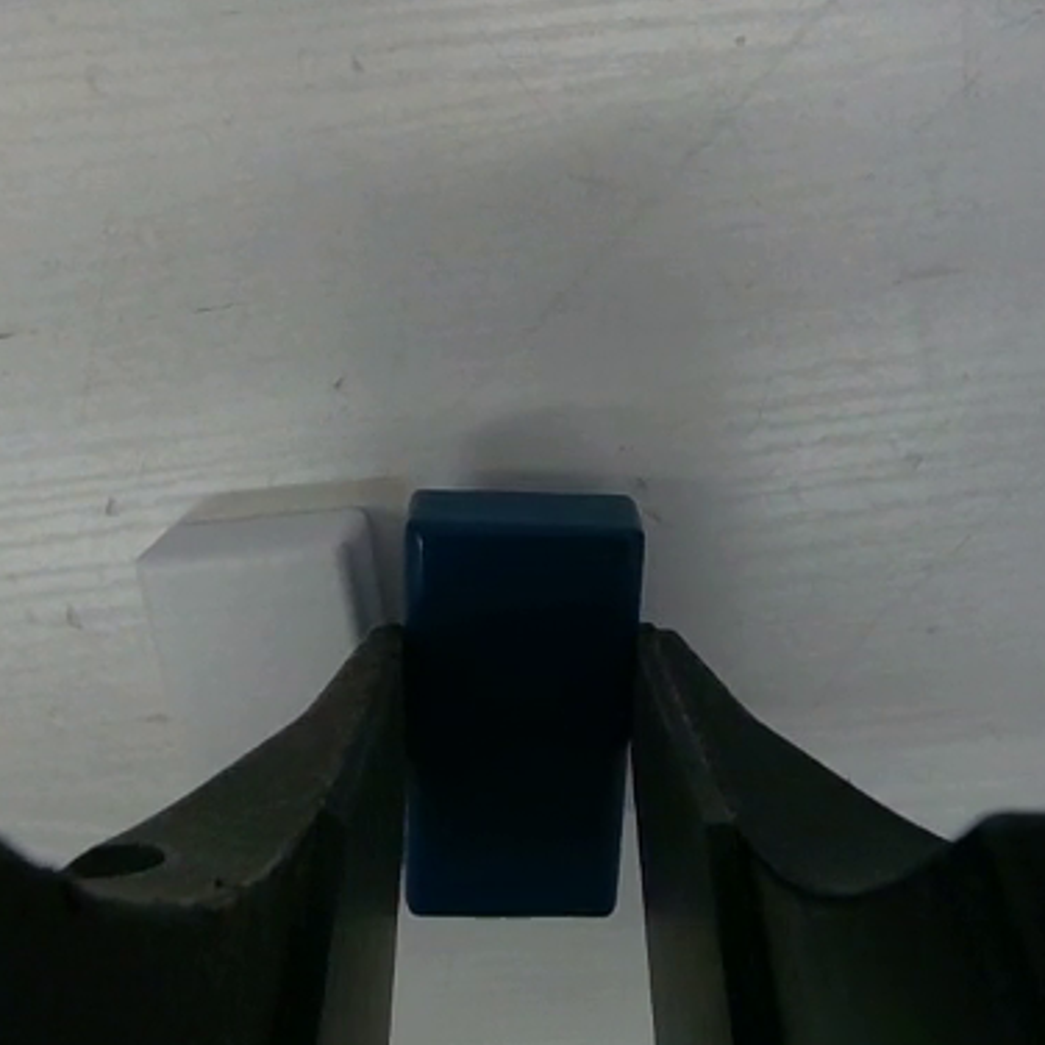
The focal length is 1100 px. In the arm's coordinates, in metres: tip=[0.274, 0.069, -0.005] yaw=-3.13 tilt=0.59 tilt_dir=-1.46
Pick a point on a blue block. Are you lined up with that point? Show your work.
Blue block: pixel (521, 579)
Going straight down, the gripper lands at: (531, 629)
Gap right in the picture ≈ 0.000 m
Gap up in the picture ≈ 0.012 m
Picture right, in the arm's axes = (cos(yaw), sin(yaw)) = (cos(-3.13), sin(-3.13)) = (-1.000, -0.012)
Picture up, in the arm's axes = (-sin(yaw), cos(yaw)) = (0.012, -1.000)
Move = gap right × picture right + gap up × picture up = 0.000 × (-1.000, -0.012) + 0.012 × (0.012, -1.000) = (0.000, -0.012) m
Target = tip + move = (0.274, 0.069) + (0.000, -0.012) = (0.274, 0.057) m
Distance to move = √(0.000² + (-0.012)²) = 0.012 m
Lined up (within 0.02 m)? 0.012 < 0.02, so yes
